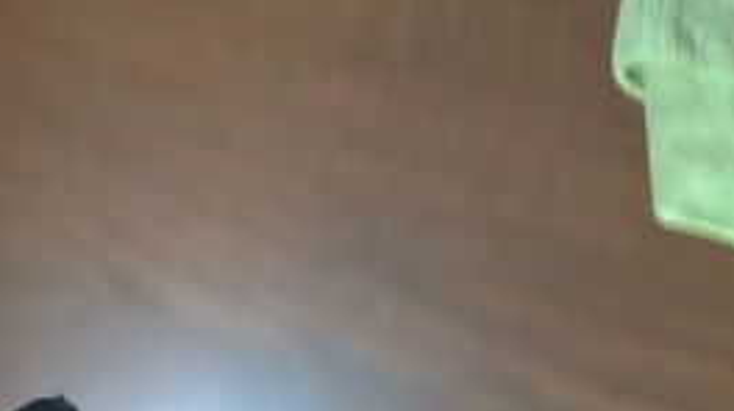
The camera is separated from the spot at pixel (282, 387) by 16 in.
Measured point to point, the spot at pixel (282, 387) and the spot at pixel (568, 387) are 5 in apart.
Relative to the camera, the spot at pixel (296, 404) sits at a depth of 16 in.
